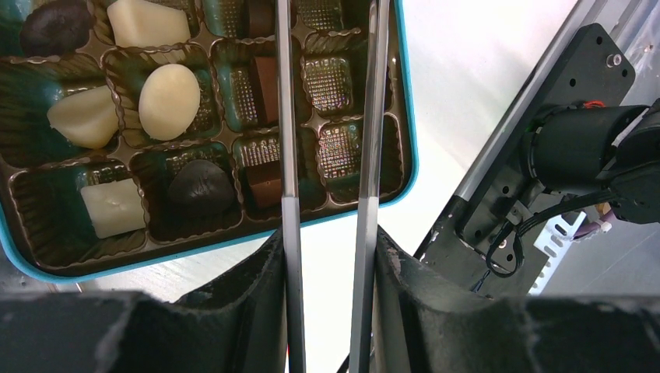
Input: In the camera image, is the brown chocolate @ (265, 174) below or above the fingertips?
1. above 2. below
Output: 1. above
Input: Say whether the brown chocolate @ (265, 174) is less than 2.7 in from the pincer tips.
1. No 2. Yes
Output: 2. Yes
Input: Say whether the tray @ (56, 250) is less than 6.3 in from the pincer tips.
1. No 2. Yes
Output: 2. Yes
